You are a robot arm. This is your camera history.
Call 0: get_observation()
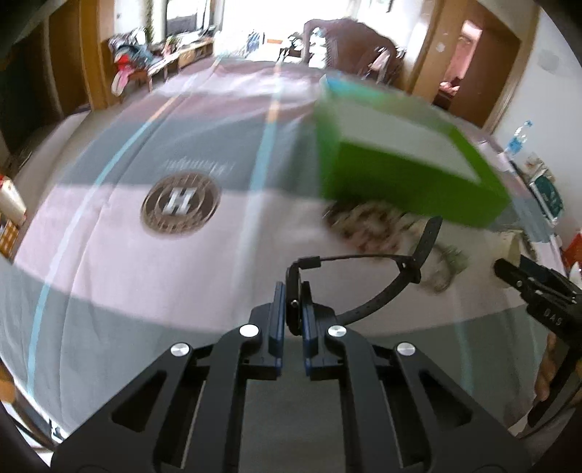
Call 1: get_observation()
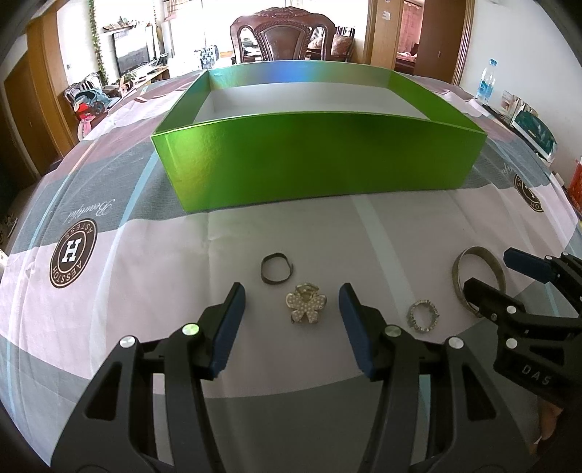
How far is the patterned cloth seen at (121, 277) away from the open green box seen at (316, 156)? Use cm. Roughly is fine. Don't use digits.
Seventeen centimetres.
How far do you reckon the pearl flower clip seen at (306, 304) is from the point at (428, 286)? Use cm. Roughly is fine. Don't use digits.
Nine centimetres.
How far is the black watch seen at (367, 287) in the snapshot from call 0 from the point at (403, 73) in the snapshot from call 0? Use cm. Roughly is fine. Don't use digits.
Two hundred sixty centimetres.
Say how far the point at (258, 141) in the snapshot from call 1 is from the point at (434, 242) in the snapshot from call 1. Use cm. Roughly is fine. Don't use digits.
Fifteen centimetres.
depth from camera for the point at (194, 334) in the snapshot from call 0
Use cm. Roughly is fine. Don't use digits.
Thirteen centimetres.
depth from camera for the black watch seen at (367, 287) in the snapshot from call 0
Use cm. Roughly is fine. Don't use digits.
Seventeen centimetres.
